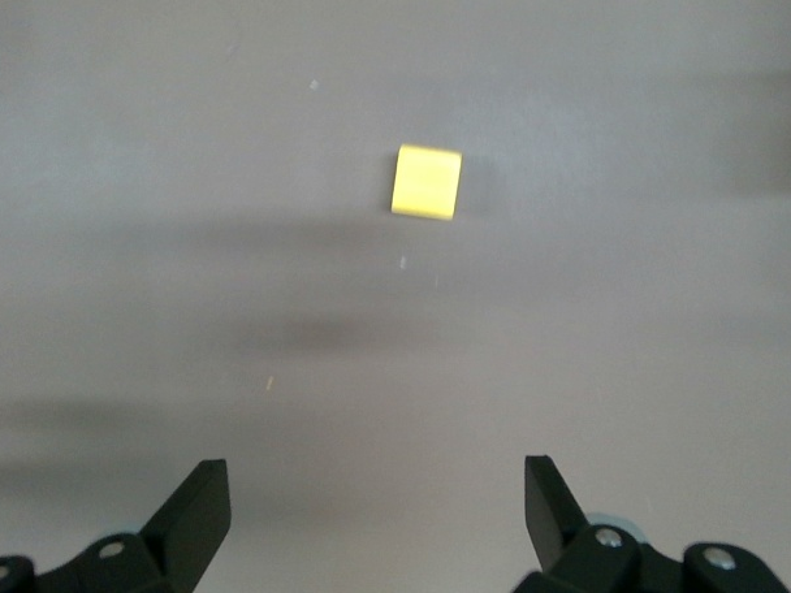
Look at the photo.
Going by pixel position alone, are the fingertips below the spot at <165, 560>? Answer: No.
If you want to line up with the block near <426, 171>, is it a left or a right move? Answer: Right, judging by the image.
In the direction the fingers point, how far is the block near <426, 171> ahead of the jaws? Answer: Around 252 mm to go.
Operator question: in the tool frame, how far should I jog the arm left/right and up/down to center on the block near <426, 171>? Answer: It's 26 mm right and 120 mm up in the gripper's frame.
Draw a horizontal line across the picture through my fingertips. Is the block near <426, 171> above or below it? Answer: In the picture, the block near <426, 171> is above the fingertips.
